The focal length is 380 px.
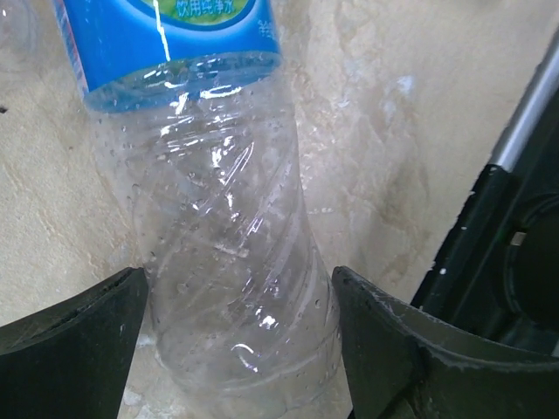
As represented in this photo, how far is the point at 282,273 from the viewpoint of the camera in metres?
0.152

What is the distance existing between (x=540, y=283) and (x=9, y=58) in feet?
0.778

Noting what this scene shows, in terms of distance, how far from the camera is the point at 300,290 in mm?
157

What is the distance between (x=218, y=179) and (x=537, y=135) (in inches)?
6.82

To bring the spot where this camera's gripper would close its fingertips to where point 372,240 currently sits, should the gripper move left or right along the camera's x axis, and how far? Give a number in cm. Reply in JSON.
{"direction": "right", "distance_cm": 6.1}

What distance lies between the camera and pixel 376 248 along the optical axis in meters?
0.184

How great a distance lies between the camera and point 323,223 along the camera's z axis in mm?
174

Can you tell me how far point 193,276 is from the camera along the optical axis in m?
0.139

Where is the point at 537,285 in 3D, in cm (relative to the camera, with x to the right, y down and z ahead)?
(11.7, 3.4, 17.6)

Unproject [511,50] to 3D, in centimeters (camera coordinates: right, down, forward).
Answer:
(11.7, -8.1, 19.7)

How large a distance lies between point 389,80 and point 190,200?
0.111 m

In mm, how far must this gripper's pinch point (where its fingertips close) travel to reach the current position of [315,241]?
43

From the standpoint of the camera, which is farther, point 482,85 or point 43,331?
point 482,85

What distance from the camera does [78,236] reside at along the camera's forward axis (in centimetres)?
14.2

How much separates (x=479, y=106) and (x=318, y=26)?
93mm

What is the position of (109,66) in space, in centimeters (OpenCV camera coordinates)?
(-4.2, -3.6, 9.1)

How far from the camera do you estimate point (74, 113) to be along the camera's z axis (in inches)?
5.40

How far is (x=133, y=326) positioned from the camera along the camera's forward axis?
128 millimetres

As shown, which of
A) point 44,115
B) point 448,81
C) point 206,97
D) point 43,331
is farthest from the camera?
point 448,81

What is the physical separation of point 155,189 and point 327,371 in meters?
0.119

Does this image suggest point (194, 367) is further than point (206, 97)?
Yes

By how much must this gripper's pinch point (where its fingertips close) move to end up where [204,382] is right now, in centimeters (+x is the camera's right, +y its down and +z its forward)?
(-1.4, 4.6, 0.5)

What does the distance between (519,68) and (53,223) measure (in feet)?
0.762

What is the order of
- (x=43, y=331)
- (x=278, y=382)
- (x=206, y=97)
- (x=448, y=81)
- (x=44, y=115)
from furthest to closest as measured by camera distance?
(x=448, y=81) > (x=278, y=382) > (x=44, y=115) > (x=206, y=97) > (x=43, y=331)

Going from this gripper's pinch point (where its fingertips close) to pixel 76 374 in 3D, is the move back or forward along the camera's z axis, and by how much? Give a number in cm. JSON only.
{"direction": "back", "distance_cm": 6.1}

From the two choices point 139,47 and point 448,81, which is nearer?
point 139,47

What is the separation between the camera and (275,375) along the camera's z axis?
0.158m
